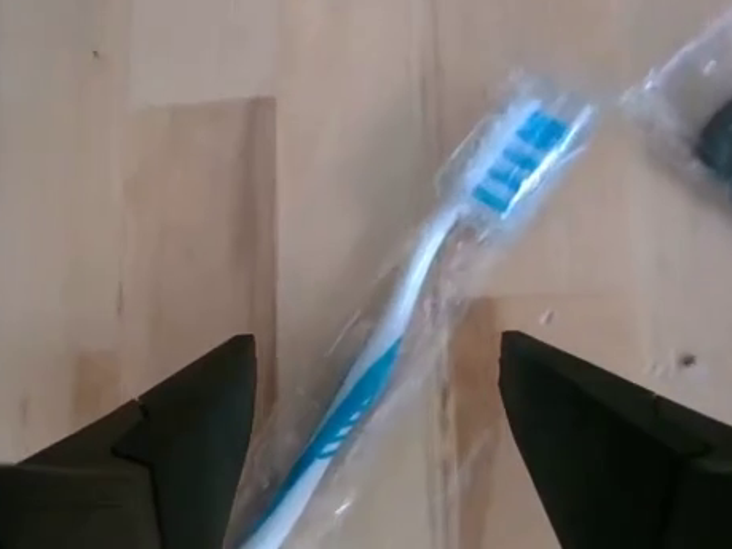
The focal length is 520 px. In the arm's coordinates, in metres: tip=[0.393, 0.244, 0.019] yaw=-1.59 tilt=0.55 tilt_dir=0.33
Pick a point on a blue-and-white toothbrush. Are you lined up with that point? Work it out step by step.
Blue-and-white toothbrush: pixel (369, 371)
Where the gripper would land: (394, 348)
Error right in the picture: about -0.007 m
Error up in the picture: about -0.005 m
Picture right, in the arm's axes = (cos(yaw), sin(yaw)) = (cos(-1.59), sin(-1.59)) = (-0.019, -1.000)
Picture up, in the arm's axes = (-sin(yaw), cos(yaw)) = (1.000, -0.019)
Move = error right * picture right + error up * picture up = -0.007 * (-0.019, -1.000) + (-0.005) * (1.000, -0.019) = (-0.005, 0.007) m
Goal = tip + move = (0.393, 0.244) + (-0.005, 0.007) = (0.388, 0.251) m
Distance to move = sqrt((-0.005)^2 + 0.007^2) = 0.009 m
Lined up (within 0.02 m)? 0.009 < 0.02, so yes
